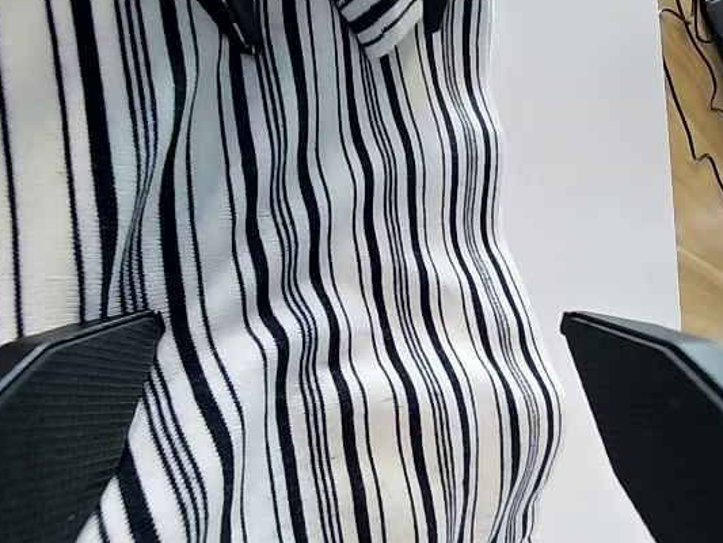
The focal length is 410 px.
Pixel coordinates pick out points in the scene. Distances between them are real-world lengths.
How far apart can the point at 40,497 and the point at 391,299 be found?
0.09 m

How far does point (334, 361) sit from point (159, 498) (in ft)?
0.17

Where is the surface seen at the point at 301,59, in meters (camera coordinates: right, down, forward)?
(-0.017, -0.060, 0.122)

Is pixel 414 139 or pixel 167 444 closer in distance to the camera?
pixel 167 444

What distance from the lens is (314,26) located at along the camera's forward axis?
0.12 metres

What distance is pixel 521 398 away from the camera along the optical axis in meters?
0.14

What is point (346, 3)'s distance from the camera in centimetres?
13.0

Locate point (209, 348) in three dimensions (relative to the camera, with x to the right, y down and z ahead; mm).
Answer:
(-38, 19, 102)

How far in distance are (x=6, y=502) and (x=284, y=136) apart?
97mm

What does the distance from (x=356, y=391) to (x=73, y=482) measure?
67 mm

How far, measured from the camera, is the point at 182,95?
0.336 feet

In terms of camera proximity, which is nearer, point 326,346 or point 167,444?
point 167,444

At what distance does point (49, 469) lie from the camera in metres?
0.06

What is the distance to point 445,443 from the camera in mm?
127

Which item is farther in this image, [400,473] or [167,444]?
[400,473]

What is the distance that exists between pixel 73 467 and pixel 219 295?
4.6 centimetres

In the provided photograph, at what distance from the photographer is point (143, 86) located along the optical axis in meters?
0.10

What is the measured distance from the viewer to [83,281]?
90mm

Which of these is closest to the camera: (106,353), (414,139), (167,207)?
(106,353)

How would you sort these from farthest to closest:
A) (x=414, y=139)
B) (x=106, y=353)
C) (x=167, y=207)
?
(x=414, y=139), (x=167, y=207), (x=106, y=353)

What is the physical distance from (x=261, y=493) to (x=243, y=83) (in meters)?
0.10

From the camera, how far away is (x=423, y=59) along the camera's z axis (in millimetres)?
146

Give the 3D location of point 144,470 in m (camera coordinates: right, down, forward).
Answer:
(-0.046, 0.042, 0.085)
